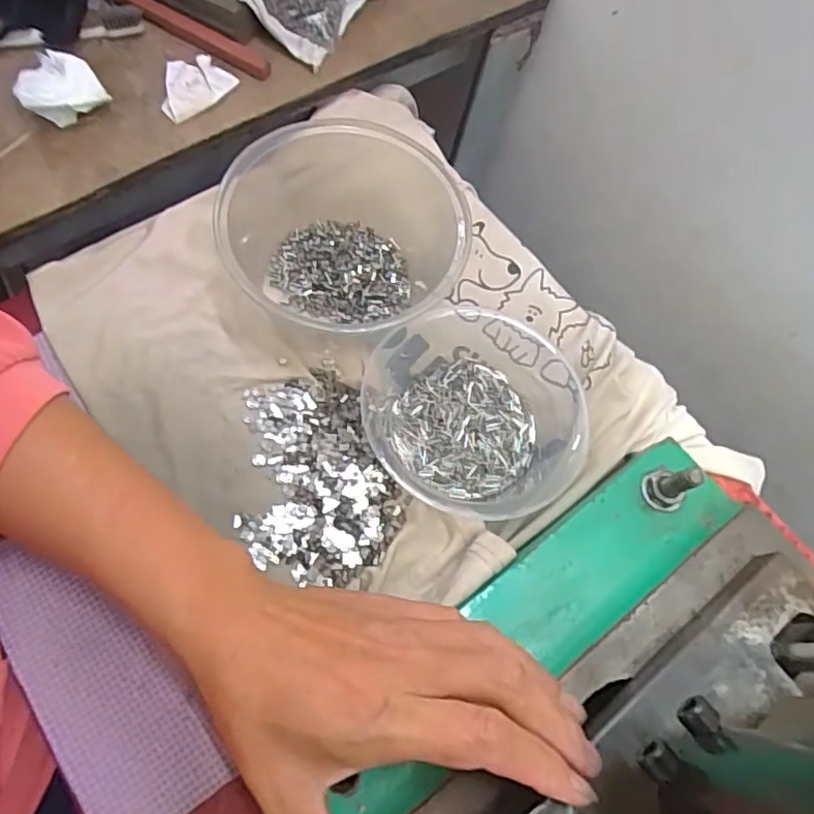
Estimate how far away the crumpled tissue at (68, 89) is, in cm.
41.9
